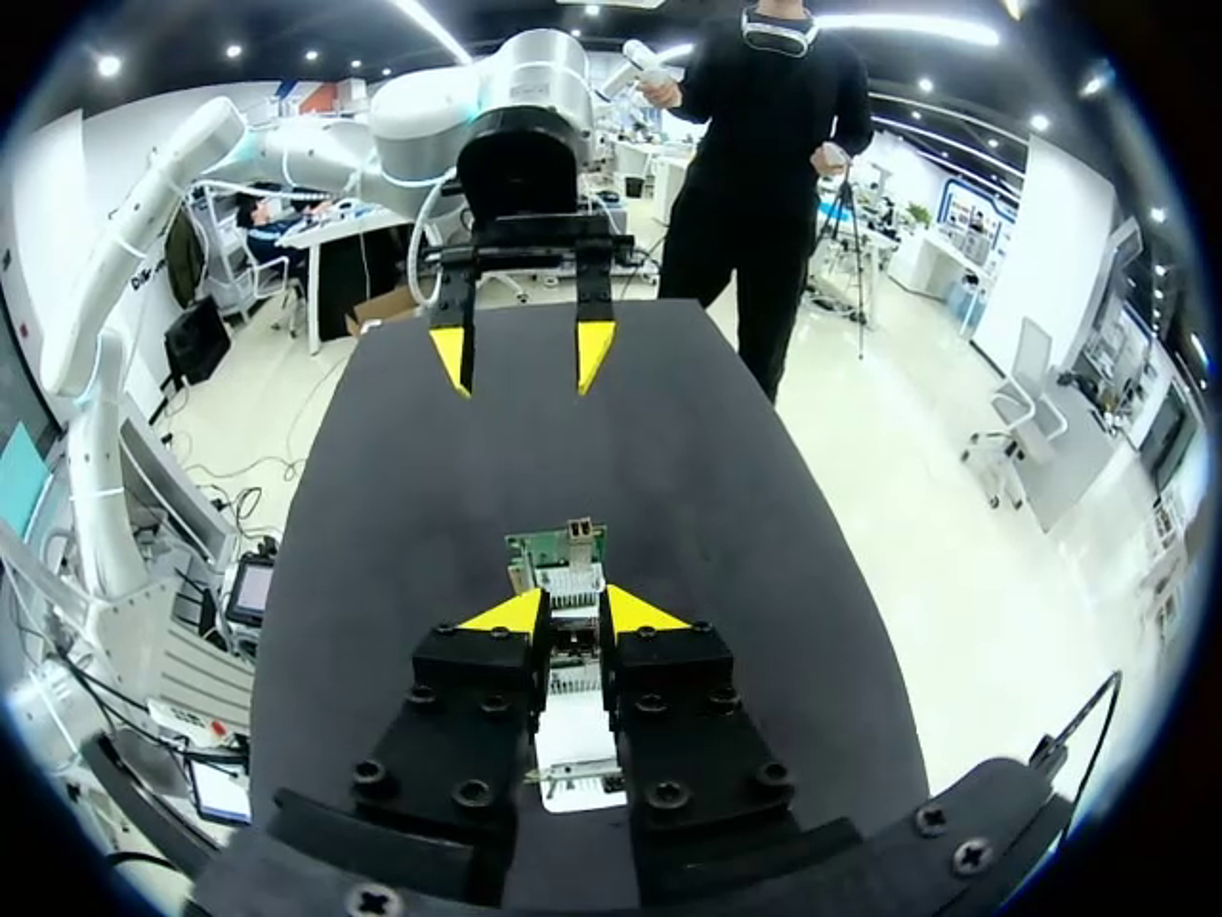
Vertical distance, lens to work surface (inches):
14.4
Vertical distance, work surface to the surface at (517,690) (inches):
11.0
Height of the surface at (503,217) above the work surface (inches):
11.8
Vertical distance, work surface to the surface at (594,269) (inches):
10.7
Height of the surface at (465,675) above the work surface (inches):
11.0
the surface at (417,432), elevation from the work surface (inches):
0.0
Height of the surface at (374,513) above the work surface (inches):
0.0
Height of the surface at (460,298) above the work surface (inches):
10.4
